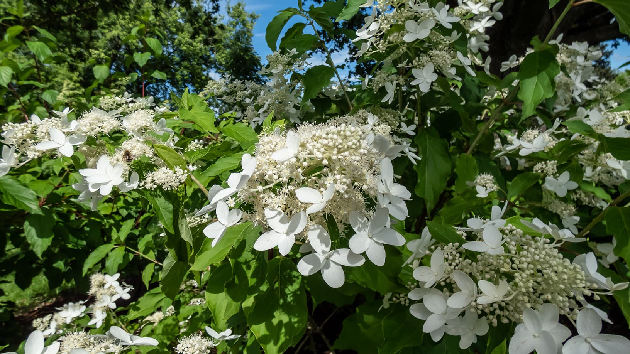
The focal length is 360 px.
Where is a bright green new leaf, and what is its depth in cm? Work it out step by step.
Position in the image: (537, 79)
Endpoints: (525, 118), (546, 50)
Size in the image = √((546 − 525)² + (118 − 50)²) = 71 px
Actual size ≈ 6.8 cm
Distance from the camera = focal length × actual size ÷ size in the image = 360 × 6.8 ÷ 71 = 34.5 cm
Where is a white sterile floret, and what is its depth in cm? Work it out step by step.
Position in the image: (327, 258)
Endpoints: (309, 243), (344, 275)
Size in the image = √((344 − 309)² + (275 − 243)²) = 47 px
Actual size ≈ 2.9 cm
Distance from the camera = focal length × actual size ÷ size in the image = 360 × 2.9 ÷ 47 = 22.2 cm
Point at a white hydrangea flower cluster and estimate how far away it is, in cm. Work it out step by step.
Position in the image: (318, 193)
Endpoints: (199, 210), (405, 187)
Size in the image = √((405 − 199)² + (210 − 187)²) = 207 px
Actual size ≈ 13.6 cm
Distance from the camera = focal length × actual size ÷ size in the image = 360 × 13.6 ÷ 207 = 23.7 cm
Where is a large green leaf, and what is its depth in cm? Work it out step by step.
Position in the image: (278, 308)
Endpoints: (270, 352), (288, 259)
Size in the image = √((288 − 270)² + (352 − 259)²) = 95 px
Actual size ≈ 7.1 cm
Distance from the camera = focal length × actual size ÷ size in the image = 360 × 7.1 ÷ 95 = 26.9 cm
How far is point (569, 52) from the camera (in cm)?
53.0
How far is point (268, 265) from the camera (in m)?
0.286
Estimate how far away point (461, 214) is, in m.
0.352
